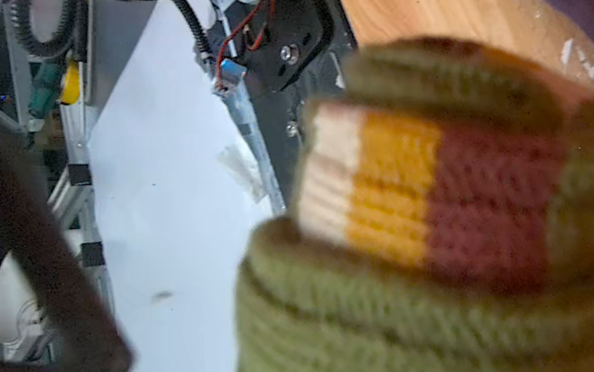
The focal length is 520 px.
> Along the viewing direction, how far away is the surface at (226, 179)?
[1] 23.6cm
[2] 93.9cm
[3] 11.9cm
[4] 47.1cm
[4] 47.1cm
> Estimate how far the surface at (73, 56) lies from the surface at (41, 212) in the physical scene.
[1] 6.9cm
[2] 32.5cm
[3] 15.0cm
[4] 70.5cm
[4] 70.5cm
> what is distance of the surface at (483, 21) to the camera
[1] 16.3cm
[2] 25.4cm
[2] 25.4cm
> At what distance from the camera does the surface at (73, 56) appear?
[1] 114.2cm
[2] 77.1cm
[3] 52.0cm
[2] 77.1cm
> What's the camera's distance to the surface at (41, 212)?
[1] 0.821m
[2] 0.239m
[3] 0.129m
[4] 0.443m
[3] 0.129m
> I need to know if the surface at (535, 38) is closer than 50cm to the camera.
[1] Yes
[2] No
[1] Yes
